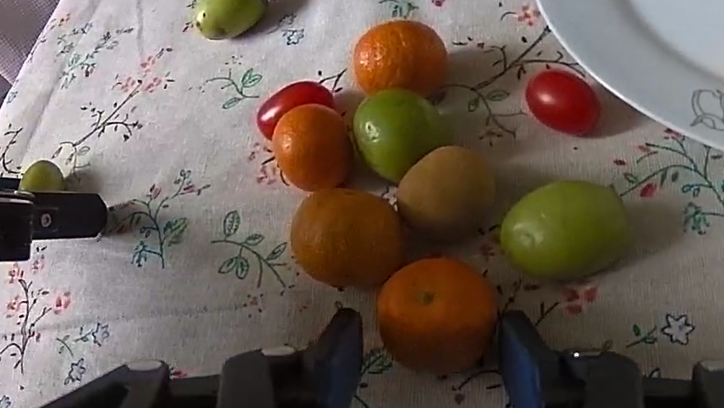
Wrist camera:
In the real world, how wide is the green fruit at (x=565, y=230)? In centimetres, please. Round it. ~3 centimeters.
How far is the green fruit at (x=565, y=230) from where the picture was taken? In centimetres, please. Round it. ~16 centimeters.
Quick one: depth of the orange at (x=437, y=312)? In centimetres, please. Round it. ~15 centimeters.
For the log: distance between the orange at (x=437, y=312) and the green fruit at (x=565, y=230)? In centimetres, please. Round it. ~4 centimeters.
